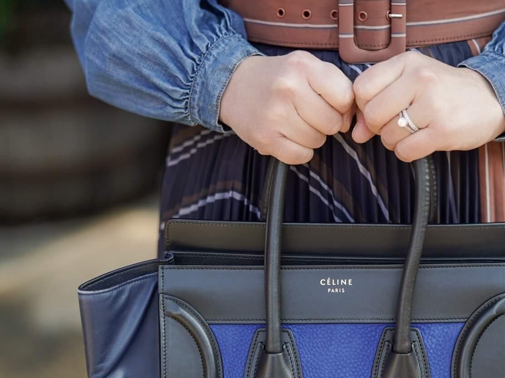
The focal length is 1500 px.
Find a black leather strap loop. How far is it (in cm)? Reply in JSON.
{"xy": [413, 255], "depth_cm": 104.8}
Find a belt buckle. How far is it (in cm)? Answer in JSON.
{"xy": [393, 13], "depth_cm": 112.0}
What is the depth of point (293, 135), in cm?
107.0
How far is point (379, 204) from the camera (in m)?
1.143
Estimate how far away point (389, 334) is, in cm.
106.9
